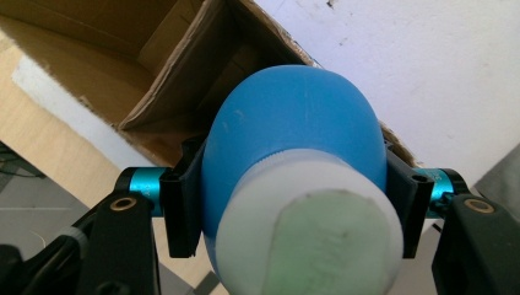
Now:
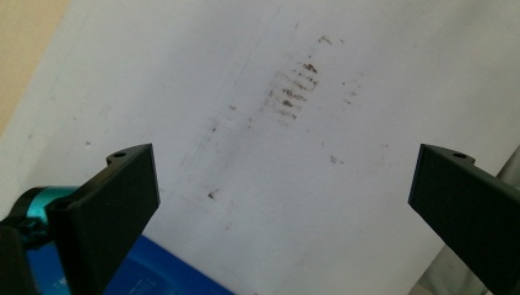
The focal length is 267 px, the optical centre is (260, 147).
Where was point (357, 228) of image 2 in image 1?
[483, 59]
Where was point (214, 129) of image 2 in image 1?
out of view
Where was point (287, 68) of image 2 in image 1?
out of view
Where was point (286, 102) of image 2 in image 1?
out of view
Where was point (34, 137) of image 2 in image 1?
out of view
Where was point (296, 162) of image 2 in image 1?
out of view
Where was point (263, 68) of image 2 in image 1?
out of view
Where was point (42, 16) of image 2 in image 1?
out of view
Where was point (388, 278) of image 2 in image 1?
[503, 122]
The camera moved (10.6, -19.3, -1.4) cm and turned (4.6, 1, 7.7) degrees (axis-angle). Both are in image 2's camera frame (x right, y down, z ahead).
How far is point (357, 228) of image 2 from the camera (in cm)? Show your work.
Same point in image 1: (483, 59)
Lens distortion: small
Without the rotation = (483, 59) rotated by (-4.6, -1, -7.7) degrees = (458, 56)
Shift in y = 56 - 228 = -172 px
Pixels from centre = 56 - 147 = -91 px
Depth = (focal length * move down - pixels from centre * move ahead) / shift = (267 * (-19.3) - (-91) * (-1.4)) / (-172) = (-5153.1 - 127.4) / (-172) = -5280.5 / (-172) = 30.7 cm
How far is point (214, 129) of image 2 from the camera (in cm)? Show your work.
Same point in image 1: out of view, so can't triangulate
Depth by eye ~ 29.8 cm
